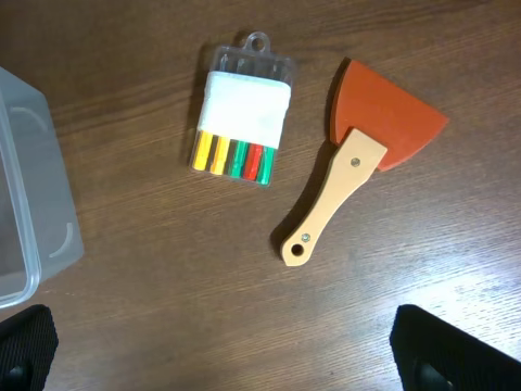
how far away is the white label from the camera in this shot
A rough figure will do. approx. 296 mm
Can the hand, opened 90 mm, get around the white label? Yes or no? yes
